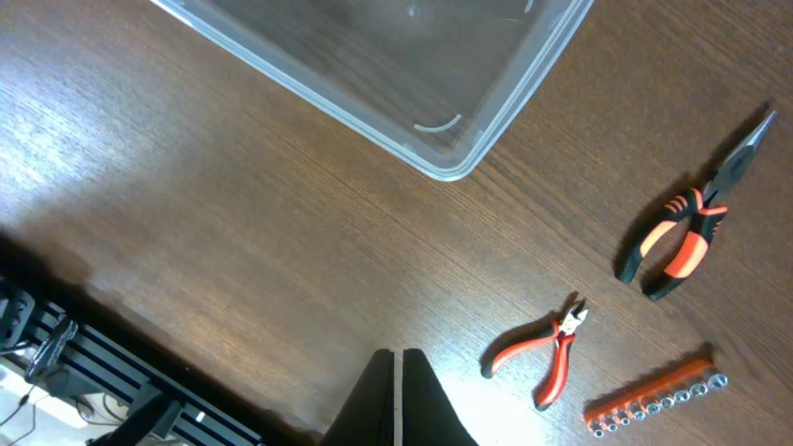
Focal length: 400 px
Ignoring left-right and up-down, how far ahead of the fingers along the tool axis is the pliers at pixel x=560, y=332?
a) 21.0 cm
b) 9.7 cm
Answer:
a) 21.0 cm
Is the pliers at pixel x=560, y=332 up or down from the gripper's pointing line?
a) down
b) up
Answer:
a) down
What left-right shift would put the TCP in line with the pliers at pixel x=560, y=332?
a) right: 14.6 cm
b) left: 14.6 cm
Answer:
a) right: 14.6 cm
